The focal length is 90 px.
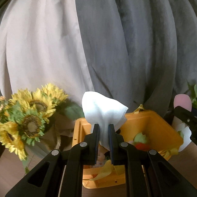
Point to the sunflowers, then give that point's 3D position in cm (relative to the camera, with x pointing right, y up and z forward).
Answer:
[27, 120], at (-14.6, -4.1, 14.7)

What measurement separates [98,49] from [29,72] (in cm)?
26.0

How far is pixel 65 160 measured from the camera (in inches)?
2.39

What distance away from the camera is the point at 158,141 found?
0.25m

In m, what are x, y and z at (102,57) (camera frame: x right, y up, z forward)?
(0.012, 0.127, 0.266)

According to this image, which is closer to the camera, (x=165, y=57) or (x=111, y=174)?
(x=111, y=174)

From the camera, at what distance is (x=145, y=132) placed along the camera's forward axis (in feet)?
1.08

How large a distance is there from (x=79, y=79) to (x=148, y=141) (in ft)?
1.15

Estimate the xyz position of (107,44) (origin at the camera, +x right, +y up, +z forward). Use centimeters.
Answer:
(2.3, 15.9, 24.0)

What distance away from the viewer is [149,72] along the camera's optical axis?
0.31 metres

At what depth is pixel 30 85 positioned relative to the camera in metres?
0.28

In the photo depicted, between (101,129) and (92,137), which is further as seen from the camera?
(101,129)

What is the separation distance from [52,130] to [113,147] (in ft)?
0.72

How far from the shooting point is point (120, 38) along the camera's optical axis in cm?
22.1

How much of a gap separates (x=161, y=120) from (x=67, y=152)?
30.5 cm

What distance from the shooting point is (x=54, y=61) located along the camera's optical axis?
0.26 meters

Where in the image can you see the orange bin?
(154, 127)

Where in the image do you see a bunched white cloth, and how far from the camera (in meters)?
[103,110], 0.130 meters

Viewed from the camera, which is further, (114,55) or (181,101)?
(114,55)

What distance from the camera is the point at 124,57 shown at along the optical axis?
0.25 meters
